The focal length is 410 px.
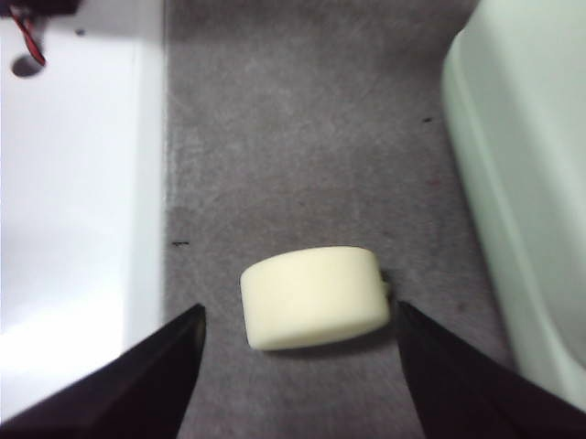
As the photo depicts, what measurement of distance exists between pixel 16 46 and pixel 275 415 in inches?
10.24

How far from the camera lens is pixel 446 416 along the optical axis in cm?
8.9

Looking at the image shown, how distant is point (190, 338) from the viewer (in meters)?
0.11

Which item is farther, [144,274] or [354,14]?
[354,14]

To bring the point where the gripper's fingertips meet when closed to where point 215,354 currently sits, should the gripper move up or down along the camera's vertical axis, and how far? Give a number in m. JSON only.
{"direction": "down", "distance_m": 0.031}

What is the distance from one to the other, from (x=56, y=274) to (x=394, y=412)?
0.17 m

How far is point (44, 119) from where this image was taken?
0.23 m

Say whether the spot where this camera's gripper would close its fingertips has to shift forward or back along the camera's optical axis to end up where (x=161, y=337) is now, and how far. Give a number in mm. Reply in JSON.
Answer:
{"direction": "back", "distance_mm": 25}

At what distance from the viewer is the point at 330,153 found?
0.744 ft

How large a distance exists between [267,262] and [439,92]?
0.15 metres

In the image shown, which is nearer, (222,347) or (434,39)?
(222,347)

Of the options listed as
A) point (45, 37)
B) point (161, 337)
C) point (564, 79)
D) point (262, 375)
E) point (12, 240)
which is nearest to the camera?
point (161, 337)

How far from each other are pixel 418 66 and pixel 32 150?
8.85 inches

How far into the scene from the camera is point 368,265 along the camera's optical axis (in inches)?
6.56

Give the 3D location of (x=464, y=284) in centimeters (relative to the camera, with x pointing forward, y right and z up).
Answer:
(19.9, 7.9, -3.2)

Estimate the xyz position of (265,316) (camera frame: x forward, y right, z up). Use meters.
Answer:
(0.158, -0.013, -0.038)

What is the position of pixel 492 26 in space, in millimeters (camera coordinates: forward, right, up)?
(158, 73, 73)

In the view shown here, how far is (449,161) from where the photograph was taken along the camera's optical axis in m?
0.23

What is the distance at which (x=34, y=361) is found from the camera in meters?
0.18

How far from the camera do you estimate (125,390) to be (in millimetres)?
77

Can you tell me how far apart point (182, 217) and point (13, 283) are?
0.08 meters

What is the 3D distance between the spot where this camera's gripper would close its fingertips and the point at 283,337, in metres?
0.04

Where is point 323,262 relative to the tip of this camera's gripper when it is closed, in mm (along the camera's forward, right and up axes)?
(35, 8, 13)

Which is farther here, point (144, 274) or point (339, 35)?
point (339, 35)

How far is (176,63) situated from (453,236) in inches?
7.38

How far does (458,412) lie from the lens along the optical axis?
0.274 ft

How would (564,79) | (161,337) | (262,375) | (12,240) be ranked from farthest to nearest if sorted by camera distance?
(12,240) > (262,375) > (564,79) > (161,337)
